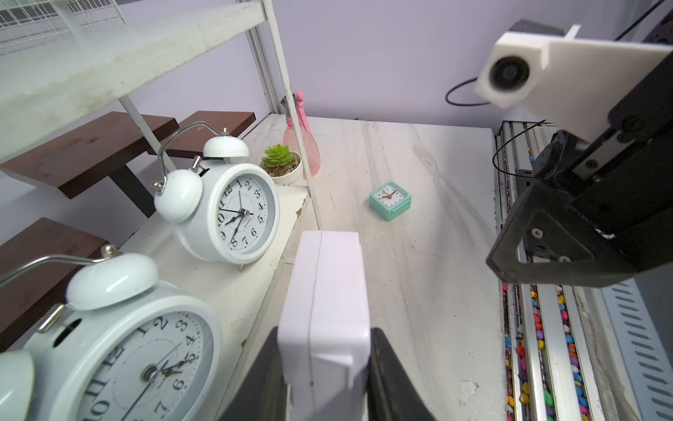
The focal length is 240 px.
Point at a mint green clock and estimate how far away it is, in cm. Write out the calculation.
Pixel: (389, 199)
Opposite edges: (375, 209), (405, 190)
Size in the image = √((405 − 375)² + (209 − 190)²) = 36 px
Physical size ≈ 7.0 cm
Distance = focal length × physical size ÷ size in the image = 240 × 7.0 ÷ 36 = 46.7 cm
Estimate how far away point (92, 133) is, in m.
0.332
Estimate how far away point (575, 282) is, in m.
0.135
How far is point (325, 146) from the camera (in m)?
0.676
